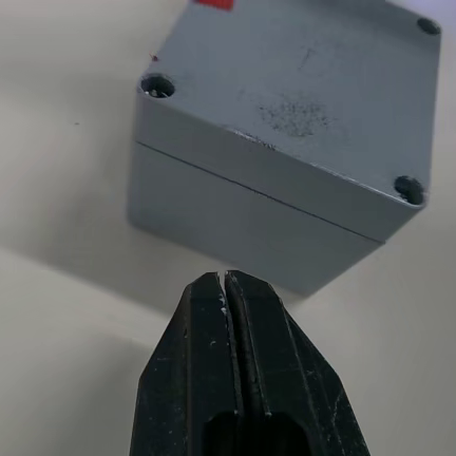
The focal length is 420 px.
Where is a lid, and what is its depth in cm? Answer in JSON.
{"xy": [299, 100], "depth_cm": 11.0}
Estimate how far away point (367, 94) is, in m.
0.118
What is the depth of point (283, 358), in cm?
6.3
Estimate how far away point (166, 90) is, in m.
0.106
